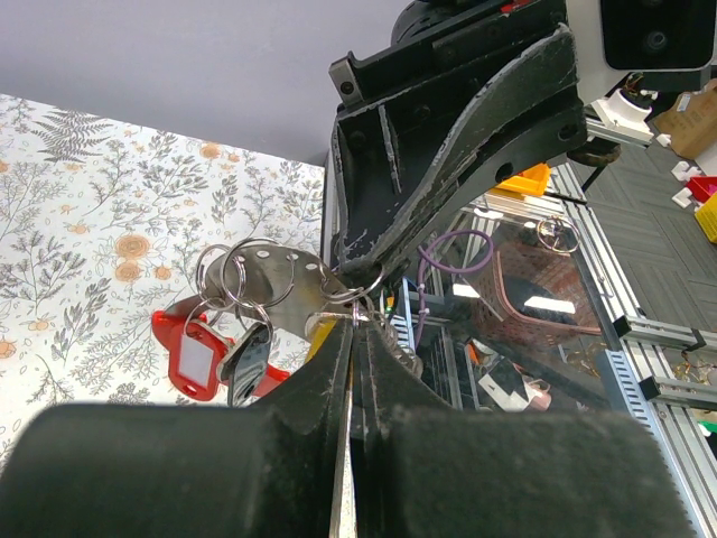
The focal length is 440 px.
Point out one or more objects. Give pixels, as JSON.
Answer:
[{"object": "keyring", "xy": [241, 280]}]

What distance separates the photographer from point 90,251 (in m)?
0.530

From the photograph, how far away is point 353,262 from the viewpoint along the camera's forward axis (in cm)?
14.9

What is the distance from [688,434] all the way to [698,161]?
3.672 metres

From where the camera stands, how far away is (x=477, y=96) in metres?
0.161

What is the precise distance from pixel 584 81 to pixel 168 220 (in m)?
0.545

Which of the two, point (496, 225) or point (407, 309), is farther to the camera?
point (496, 225)

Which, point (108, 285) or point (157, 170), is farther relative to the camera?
point (157, 170)

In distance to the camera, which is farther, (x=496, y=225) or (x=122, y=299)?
(x=496, y=225)

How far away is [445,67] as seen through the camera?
0.584 feet

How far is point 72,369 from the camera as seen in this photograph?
1.451 ft

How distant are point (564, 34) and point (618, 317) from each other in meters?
0.722

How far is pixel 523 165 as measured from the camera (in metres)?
0.184

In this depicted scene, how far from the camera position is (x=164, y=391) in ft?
1.500

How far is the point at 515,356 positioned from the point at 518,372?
2.6cm

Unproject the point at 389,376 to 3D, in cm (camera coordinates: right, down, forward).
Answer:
(0.6, 2.2, 9.3)

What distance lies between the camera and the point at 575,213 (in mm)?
926

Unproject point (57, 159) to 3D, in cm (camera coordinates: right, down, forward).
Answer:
(-42.4, -16.1, 60.1)
